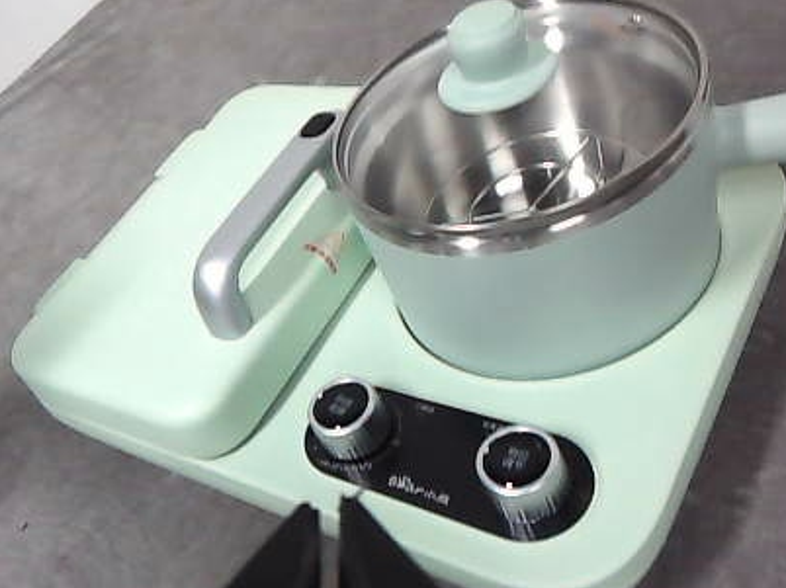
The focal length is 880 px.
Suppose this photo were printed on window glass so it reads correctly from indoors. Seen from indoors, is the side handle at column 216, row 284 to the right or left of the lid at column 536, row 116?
left
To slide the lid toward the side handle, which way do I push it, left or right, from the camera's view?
left
